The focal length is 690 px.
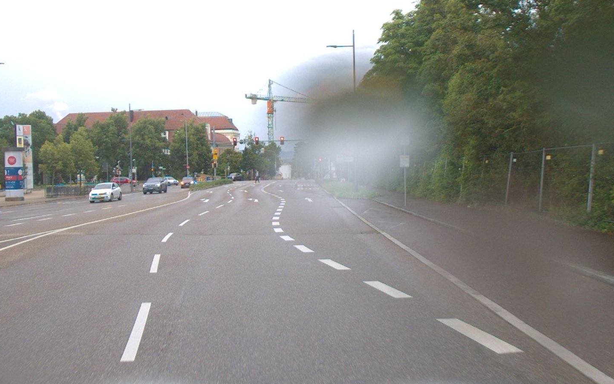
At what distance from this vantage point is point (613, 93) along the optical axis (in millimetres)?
13988

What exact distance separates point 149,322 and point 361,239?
10.2 meters

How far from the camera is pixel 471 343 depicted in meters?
6.70

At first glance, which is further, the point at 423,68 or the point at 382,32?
the point at 382,32

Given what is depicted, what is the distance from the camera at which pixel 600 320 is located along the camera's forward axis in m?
7.36

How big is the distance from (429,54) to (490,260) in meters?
34.2

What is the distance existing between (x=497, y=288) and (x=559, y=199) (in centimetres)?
1365

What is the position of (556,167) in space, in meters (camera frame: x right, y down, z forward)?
(8.44, -0.79, 23.66)

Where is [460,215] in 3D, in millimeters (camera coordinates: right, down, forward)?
(5026, 731, 22885)

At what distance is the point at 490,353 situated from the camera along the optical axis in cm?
613

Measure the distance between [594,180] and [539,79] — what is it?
5.28m

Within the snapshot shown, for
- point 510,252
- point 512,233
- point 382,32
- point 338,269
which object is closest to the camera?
point 338,269

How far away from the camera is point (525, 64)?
21.8 meters

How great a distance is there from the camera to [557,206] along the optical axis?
2036cm

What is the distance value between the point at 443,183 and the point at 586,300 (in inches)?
997

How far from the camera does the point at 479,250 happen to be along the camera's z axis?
14.0m

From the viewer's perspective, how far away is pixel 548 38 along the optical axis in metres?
20.8

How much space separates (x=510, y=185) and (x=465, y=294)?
1668 centimetres

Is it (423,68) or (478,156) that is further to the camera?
(423,68)

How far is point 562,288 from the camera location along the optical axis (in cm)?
926

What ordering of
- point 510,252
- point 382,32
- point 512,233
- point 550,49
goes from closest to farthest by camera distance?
point 510,252 → point 512,233 → point 550,49 → point 382,32

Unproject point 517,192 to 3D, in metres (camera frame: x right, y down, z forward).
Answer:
(7.64, 0.03, 25.36)

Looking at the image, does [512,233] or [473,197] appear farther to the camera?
[473,197]
